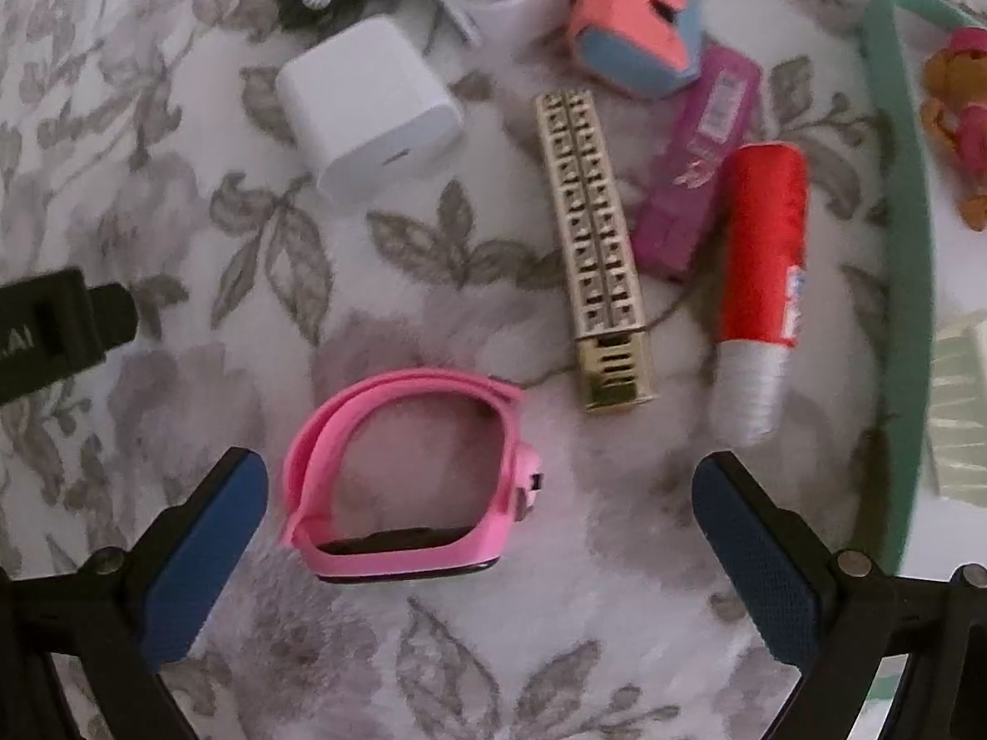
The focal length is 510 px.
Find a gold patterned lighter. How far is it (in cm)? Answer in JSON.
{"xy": [602, 288], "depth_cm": 10.9}
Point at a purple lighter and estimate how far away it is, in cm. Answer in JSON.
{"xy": [681, 209], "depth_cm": 12.0}
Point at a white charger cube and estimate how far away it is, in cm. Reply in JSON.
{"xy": [371, 115], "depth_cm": 11.9}
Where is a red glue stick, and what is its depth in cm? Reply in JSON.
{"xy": [764, 175], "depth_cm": 10.8}
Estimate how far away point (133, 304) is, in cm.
13.1
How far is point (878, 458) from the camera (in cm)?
10.3
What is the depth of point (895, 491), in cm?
8.5
